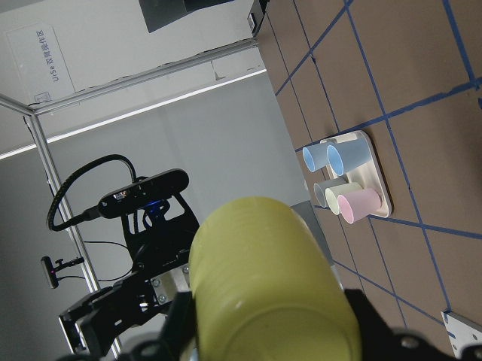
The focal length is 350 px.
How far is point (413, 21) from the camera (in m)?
0.546
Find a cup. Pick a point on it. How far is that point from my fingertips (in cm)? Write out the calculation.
Where the fingertips would meet: at (268, 306), depth: about 16.0 cm
Cup: at (357, 204), depth: about 85.2 cm
Forward = object depth - fingertip depth = 85.2 - 16.0 = 69.2 cm
Right of the fingertips: about 26.7 cm
Down from the fingertips: about 0.2 cm
Distance = sqrt(forward^2 + right^2 + down^2) = sqrt(69.2^2 + 26.7^2 + 0.2^2) = 74.2 cm
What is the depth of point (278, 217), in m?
0.156
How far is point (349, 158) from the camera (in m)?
0.798
